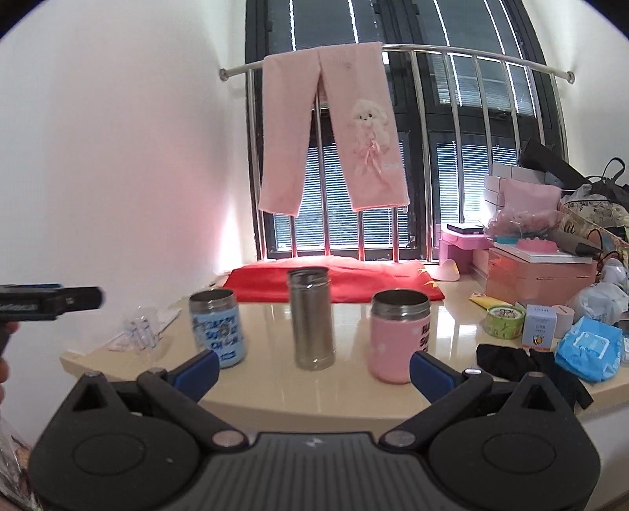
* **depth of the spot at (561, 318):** 0.391 meters.
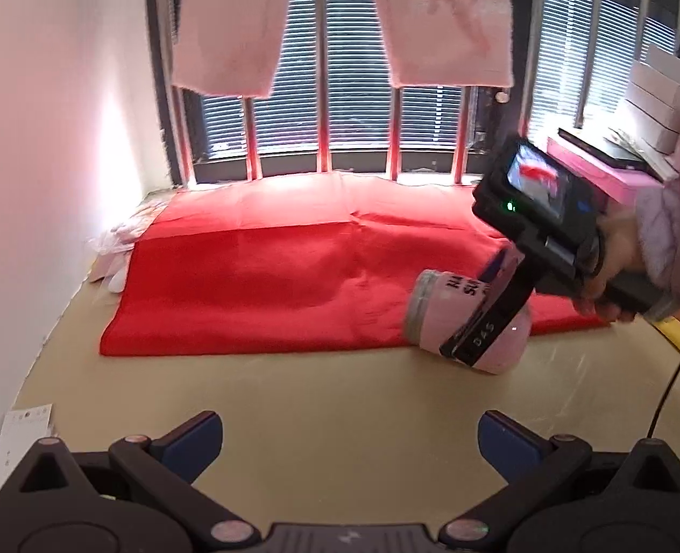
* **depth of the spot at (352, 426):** 0.332 meters.
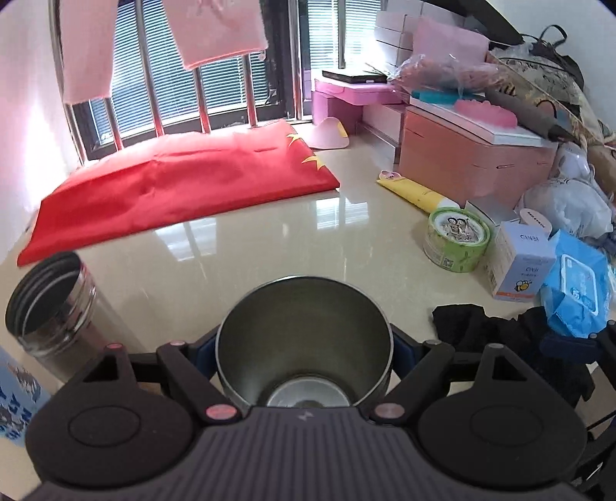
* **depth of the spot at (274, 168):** 0.498 meters.
